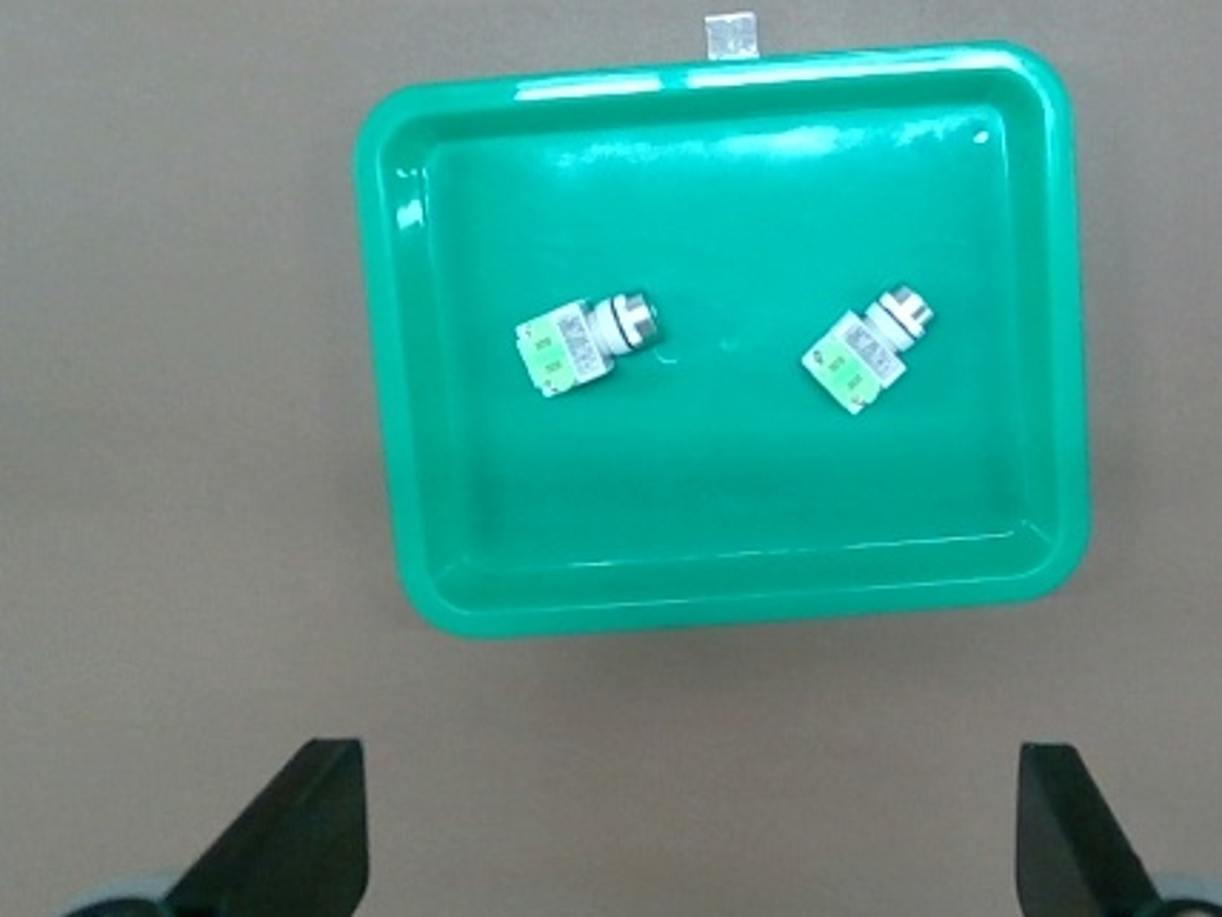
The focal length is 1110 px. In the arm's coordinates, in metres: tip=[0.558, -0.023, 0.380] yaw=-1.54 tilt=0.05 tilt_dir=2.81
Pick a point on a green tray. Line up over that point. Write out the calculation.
Green tray: pixel (695, 487)
Spot straight below the gripper: (757, 373)
Offset right in the image ≈ -0.033 m
Offset up in the image ≈ -0.056 m
Image right, in the arm's axes = (cos(yaw), sin(yaw)) = (cos(-1.54), sin(-1.54)) = (0.031, -1.000)
Image up, in the arm's axes = (-sin(yaw), cos(yaw)) = (1.000, 0.031)
Move = offset right · image right + offset up · image up = -0.033 · (0.031, -1.000) + (-0.056) · (1.000, 0.031) = (-0.057, 0.031) m
New position = tip + move = (0.558, -0.023) + (-0.057, 0.031) = (0.501, 0.008) m
Length of the move = √((-0.057)² + 0.031²) = 0.065 m
Lined up before moving (within 0.02 m)? 0.065 ≥ 0.02, so no
